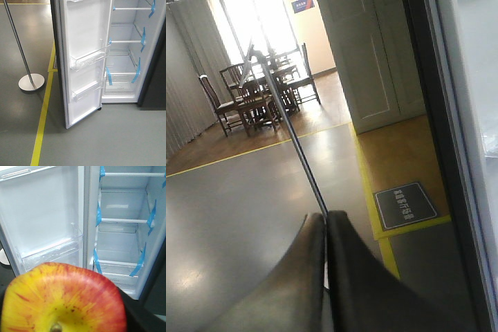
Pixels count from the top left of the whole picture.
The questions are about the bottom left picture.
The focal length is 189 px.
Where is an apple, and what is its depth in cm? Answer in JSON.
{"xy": [63, 308], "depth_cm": 8.8}
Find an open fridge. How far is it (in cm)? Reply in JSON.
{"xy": [122, 239], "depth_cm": 142.2}
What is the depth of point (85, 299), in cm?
8.9
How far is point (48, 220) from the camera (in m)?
0.748
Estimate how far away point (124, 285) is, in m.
1.327
